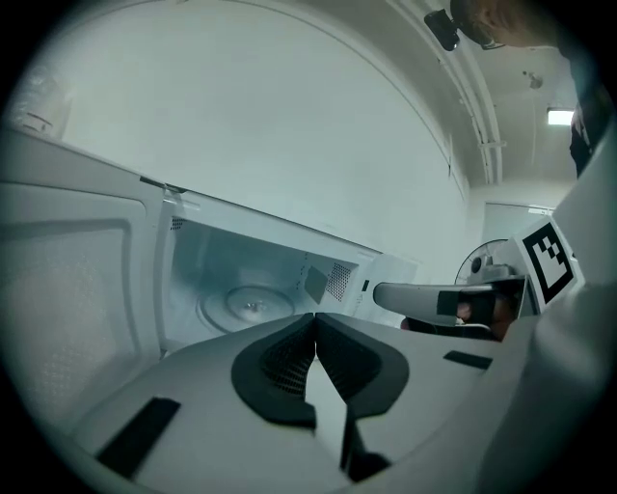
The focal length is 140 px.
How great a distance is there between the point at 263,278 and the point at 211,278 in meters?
0.153

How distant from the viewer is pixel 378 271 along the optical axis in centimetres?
24.9

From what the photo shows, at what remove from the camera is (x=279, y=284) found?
1.481 feet

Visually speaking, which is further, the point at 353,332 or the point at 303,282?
the point at 303,282

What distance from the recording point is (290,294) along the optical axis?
43.6 centimetres

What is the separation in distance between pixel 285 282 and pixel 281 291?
0.035m

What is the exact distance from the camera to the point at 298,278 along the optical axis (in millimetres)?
467

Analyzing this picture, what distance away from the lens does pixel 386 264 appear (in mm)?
251

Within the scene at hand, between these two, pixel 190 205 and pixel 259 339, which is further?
pixel 190 205

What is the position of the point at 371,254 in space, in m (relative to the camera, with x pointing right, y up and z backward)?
(0.107, -0.017, -0.243)

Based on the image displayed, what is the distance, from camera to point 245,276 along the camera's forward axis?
0.411 metres

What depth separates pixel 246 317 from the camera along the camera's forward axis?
0.281 metres

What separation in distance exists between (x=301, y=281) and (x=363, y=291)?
9.30 inches

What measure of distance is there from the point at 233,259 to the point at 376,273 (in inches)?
14.58

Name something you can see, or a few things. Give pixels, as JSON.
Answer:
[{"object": "clear glass turntable plate", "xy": [249, 308]}]

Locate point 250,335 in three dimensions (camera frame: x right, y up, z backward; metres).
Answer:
(-0.034, -0.052, -0.072)

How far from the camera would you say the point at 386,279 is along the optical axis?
253mm

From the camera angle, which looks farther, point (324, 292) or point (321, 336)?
point (324, 292)
